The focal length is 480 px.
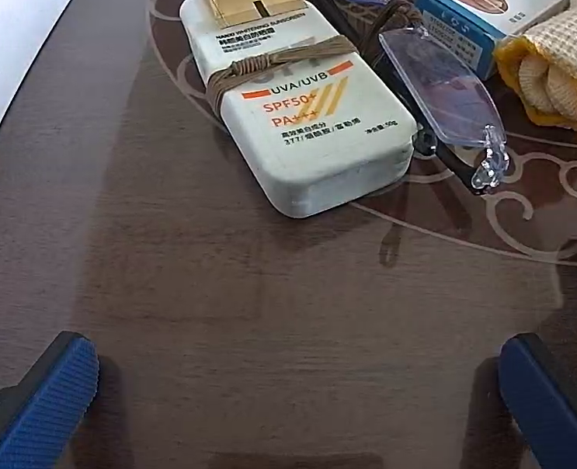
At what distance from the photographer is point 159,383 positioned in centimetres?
11.4

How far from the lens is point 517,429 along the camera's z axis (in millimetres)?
105

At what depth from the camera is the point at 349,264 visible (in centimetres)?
13.1

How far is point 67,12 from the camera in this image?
20.4cm

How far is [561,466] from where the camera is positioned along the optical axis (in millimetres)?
74

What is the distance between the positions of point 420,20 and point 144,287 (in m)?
0.12

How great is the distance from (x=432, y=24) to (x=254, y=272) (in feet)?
0.39

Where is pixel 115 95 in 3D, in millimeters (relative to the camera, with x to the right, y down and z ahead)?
(-67, -52, 169)

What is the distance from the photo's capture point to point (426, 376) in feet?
0.37

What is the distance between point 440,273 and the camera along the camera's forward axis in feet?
0.42

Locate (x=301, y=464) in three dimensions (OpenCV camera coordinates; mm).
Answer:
(3, 55, 104)

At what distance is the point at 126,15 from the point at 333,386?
7.27 inches

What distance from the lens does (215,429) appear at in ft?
0.35

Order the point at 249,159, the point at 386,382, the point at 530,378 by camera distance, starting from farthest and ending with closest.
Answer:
the point at 249,159, the point at 386,382, the point at 530,378

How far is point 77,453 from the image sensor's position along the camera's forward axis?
10.4 centimetres

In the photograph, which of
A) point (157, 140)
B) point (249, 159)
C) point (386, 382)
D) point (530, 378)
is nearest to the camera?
point (530, 378)

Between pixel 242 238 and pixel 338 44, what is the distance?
2.86 inches

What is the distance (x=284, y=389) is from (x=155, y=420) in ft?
0.11

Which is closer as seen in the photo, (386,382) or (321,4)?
(386,382)

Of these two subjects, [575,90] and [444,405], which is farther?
[575,90]

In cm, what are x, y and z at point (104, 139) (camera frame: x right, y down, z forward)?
(-6.5, -3.3, 15.7)

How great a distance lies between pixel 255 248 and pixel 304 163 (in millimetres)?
28

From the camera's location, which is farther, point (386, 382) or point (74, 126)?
point (74, 126)
